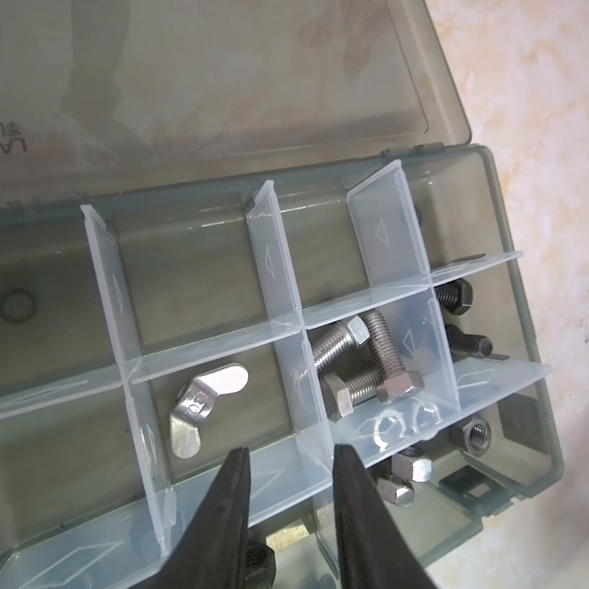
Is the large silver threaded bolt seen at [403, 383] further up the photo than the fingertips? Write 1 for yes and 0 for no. 1.
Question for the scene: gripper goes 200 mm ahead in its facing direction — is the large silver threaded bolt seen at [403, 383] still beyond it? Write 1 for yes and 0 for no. 0
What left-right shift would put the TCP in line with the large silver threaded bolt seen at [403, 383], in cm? Looks like 6.5 cm right.
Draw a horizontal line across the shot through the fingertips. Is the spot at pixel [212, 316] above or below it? In the shot, the spot at pixel [212, 316] is above the fingertips.
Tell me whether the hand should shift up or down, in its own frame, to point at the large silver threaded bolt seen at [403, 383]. Move the gripper down.
